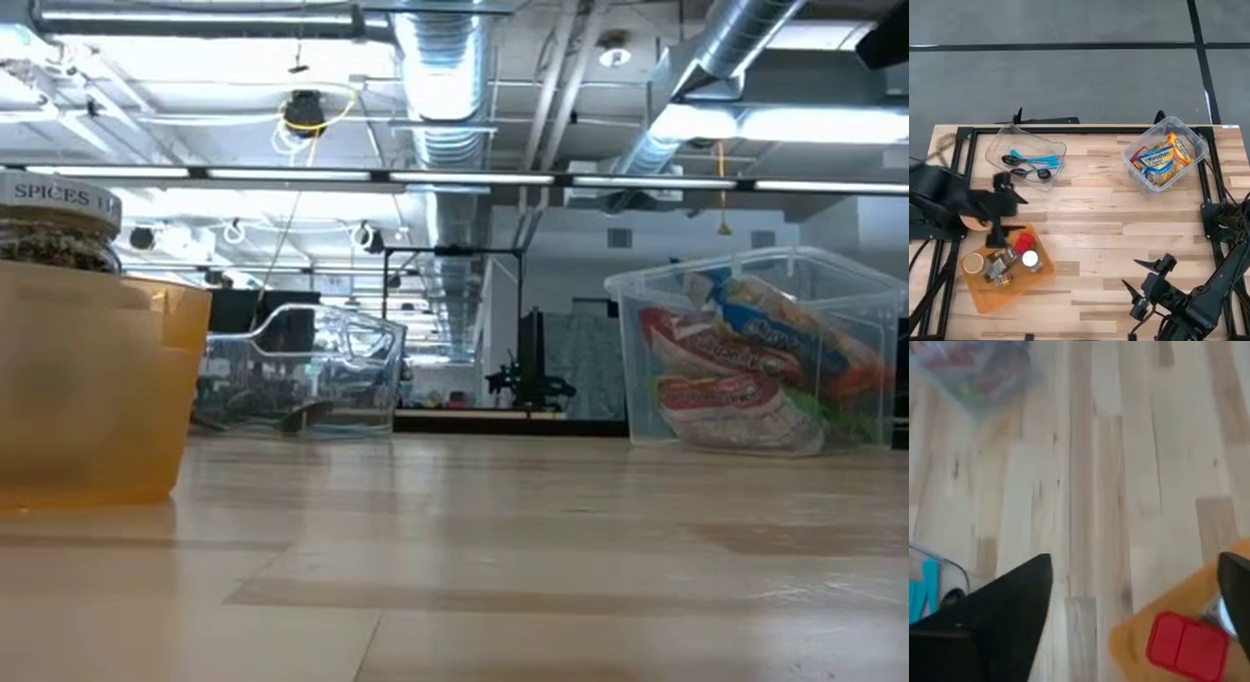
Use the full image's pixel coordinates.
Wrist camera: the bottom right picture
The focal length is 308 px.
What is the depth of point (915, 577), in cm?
40.9
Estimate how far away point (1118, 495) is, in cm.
40.8
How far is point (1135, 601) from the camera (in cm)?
35.8
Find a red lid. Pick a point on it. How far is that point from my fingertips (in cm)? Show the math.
Where the fingertips would meet: at (1140, 568), depth ~ 11.0 cm
Red lid: at (1186, 644), depth ~ 26.2 cm
Ahead = object depth - fingertip depth = 26.2 - 11.0 = 15.2 cm
Right of the fingertips ~ 5.4 cm
Down from the fingertips ~ 9.2 cm
Distance = sqrt(ahead**2 + right**2 + down**2) = sqrt(15.2**2 + 5.4**2 + 9.2**2) = 18.6 cm
